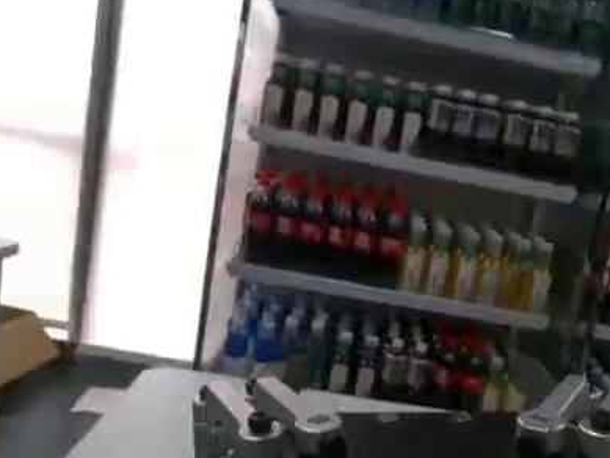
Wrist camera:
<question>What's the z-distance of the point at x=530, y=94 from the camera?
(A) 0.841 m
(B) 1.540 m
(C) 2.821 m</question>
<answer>B</answer>
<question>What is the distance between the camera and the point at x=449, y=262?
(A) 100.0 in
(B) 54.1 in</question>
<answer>B</answer>
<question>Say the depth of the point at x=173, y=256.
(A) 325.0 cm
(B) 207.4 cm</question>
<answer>B</answer>
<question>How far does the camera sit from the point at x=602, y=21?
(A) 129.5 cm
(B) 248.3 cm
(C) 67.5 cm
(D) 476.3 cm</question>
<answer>A</answer>
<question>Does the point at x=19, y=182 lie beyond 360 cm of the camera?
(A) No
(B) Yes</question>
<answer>A</answer>
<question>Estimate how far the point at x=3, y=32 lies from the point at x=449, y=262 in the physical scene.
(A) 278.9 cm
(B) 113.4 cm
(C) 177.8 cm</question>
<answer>C</answer>
